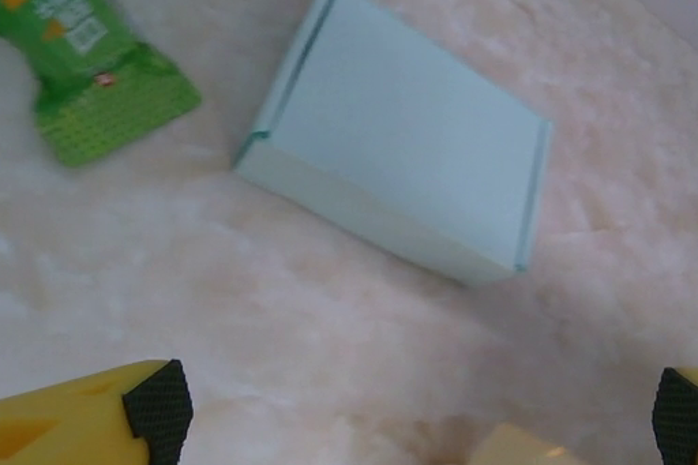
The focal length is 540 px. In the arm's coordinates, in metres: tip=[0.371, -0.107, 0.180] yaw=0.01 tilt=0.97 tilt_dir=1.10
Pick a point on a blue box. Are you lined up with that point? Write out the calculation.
Blue box: at (401, 130)
Where the gripper would land if lowered straight down: (198, 393)
Error right in the image ≈ 0.067 m
Error up in the image ≈ 0.123 m
Image right, in the arm's axes = (cos(yaw), sin(yaw)) = (cos(0.01), sin(0.01)) = (1.000, 0.010)
Image up, in the arm's axes = (-sin(yaw), cos(yaw)) = (-0.010, 1.000)
Move = error right × image right + error up × image up = 0.067 × (1.000, 0.010) + 0.123 × (-0.010, 1.000) = (0.066, 0.124) m
Goal = tip + move = (0.371, -0.107) + (0.066, 0.124) = (0.437, 0.017) m
Distance to move = √(0.066² + 0.124²) = 0.140 m
Lined up (within 0.02 m)? 0.140 ≥ 0.02, so no
